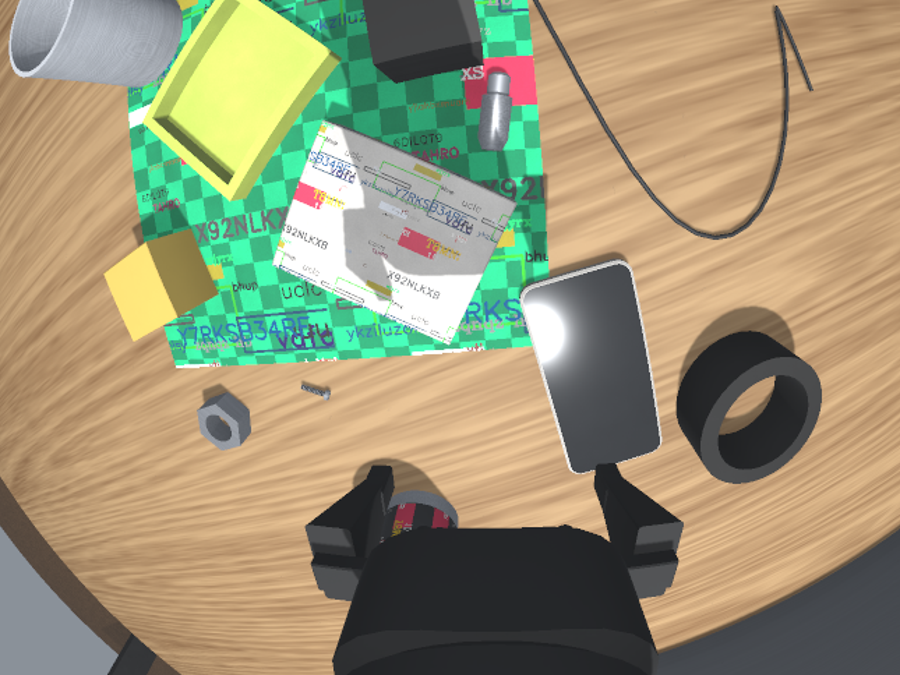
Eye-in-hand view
Q: From where this photo was taken, how far away is the block at pixel <159, 282>? Report lengths in millimetres.
A: 221
Q: Am I, at my fingertips, closer than 100 mm to the block at pixel <422, 17>? Yes or no?
A: No
Q: Measure the gap from the fingertips to the bolt. Report lengths in millimetres.
A: 187
Q: Give the fingertip-relative position of the phone, gripper frame. Report lengths in millimetres.
A: right by 66, up by 2, forward by 130
